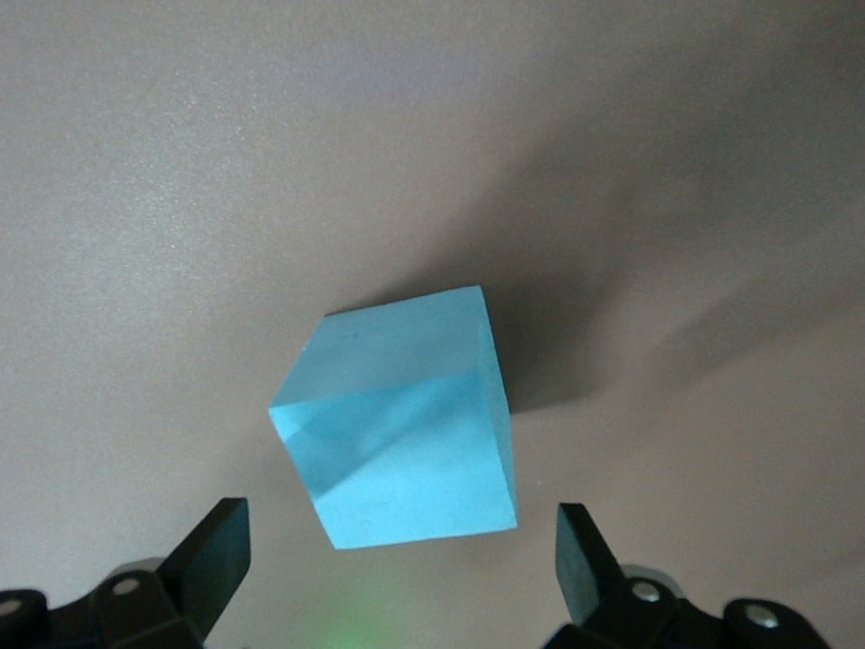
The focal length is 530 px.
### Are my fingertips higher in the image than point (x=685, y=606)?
Yes.

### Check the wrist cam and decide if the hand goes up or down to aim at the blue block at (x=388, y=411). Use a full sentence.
In the wrist camera image, pointing straight at the blue block at (x=388, y=411) requires the gripper to move up.

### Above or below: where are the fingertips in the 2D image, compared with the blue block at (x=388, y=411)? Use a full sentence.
The fingertips appear below the blue block at (x=388, y=411) in the 2D image.

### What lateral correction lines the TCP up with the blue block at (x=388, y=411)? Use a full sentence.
Centering the tool tip on the blue block at (x=388, y=411) calls for a sideways translation of 0.003 m to the left.

